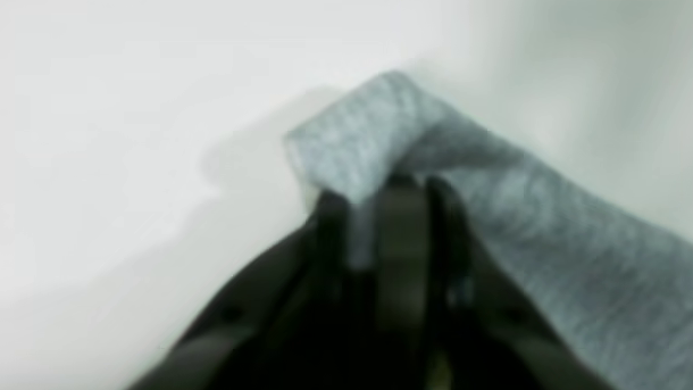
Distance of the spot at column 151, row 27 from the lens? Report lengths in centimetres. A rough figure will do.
12
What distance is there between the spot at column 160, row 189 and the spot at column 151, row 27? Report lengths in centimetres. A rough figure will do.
3
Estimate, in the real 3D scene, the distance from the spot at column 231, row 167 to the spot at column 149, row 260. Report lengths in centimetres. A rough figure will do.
2
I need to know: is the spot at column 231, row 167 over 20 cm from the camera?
No
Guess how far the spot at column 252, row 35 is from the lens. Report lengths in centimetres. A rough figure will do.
12
